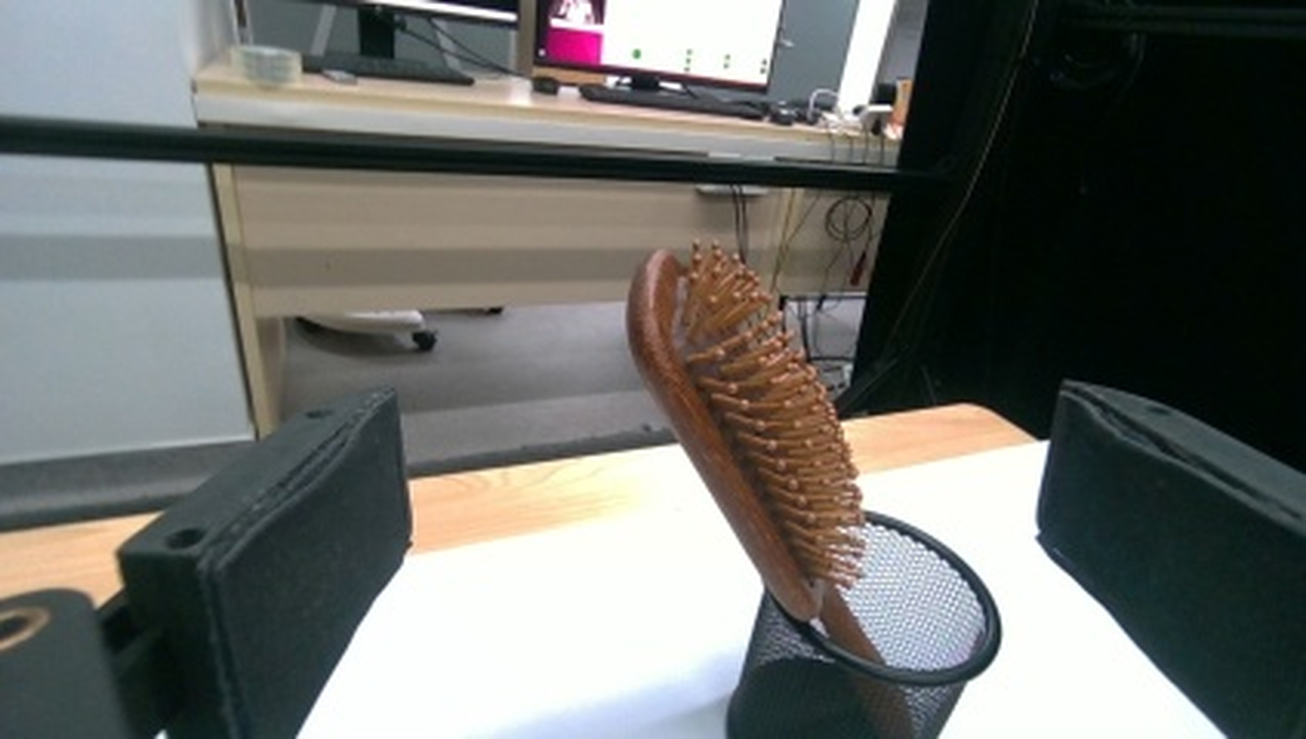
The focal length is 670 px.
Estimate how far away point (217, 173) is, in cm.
111.8
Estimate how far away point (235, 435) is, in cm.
132.3
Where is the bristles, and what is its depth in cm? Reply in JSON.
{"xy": [777, 417], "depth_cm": 19.7}
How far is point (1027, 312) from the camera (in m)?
1.45
